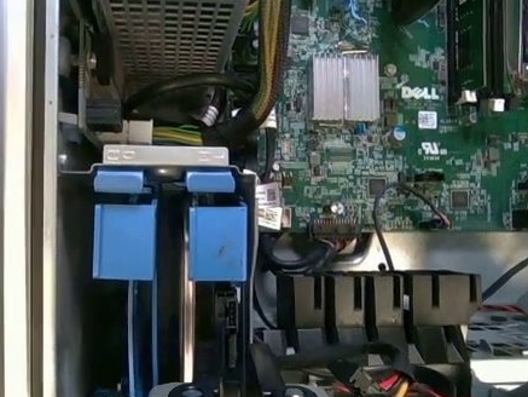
Q1. the finned aluminium heatsink @ [344, 81] how wide
(Unit: centimetres) Number only.
A1. 4.6

Q2. The finned aluminium heatsink @ [344, 81] is how far from the camera (centimetres)? Number only.
A2. 30.5

